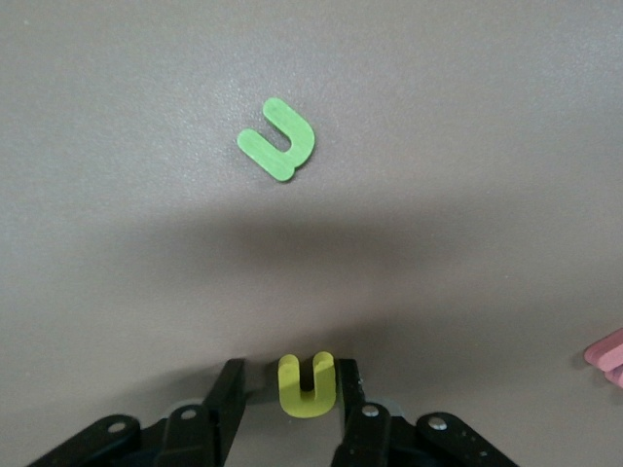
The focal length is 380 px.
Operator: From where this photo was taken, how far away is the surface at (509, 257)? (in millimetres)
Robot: 157
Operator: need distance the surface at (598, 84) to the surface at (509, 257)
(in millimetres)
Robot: 77
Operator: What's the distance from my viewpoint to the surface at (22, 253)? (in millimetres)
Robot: 141
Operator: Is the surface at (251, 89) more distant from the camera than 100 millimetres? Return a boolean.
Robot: true
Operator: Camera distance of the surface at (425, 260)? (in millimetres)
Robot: 154
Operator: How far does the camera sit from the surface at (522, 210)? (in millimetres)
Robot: 154
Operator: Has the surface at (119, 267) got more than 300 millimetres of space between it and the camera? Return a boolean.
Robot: false
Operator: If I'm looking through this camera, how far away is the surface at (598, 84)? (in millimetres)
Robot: 150
